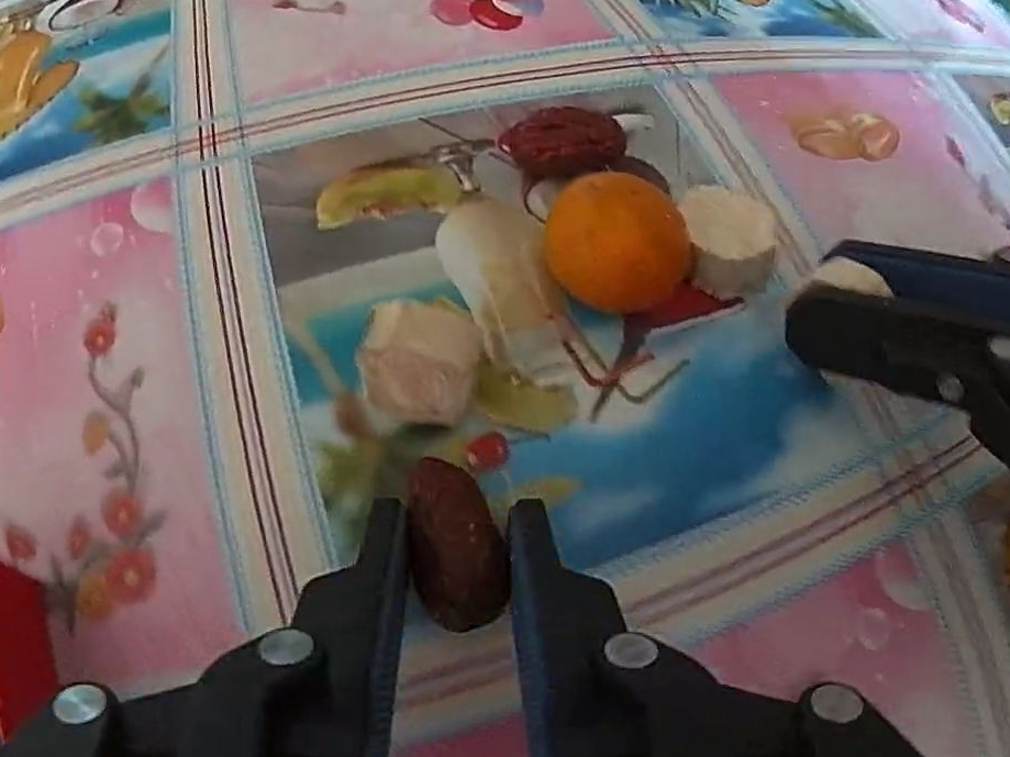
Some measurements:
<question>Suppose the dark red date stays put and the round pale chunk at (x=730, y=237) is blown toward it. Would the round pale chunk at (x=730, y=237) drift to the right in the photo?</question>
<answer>no</answer>
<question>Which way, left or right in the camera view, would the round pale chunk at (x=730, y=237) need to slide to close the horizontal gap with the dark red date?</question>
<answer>left</answer>
